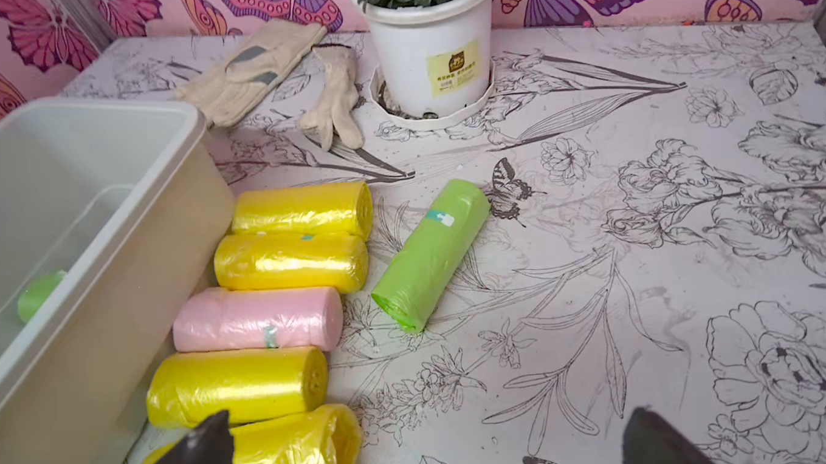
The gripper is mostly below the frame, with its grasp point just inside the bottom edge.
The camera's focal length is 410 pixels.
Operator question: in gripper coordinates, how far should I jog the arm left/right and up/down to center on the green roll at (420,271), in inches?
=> You'd move 0.4 in left and 4.3 in down.
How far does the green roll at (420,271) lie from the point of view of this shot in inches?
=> It's about 13.4 in away.
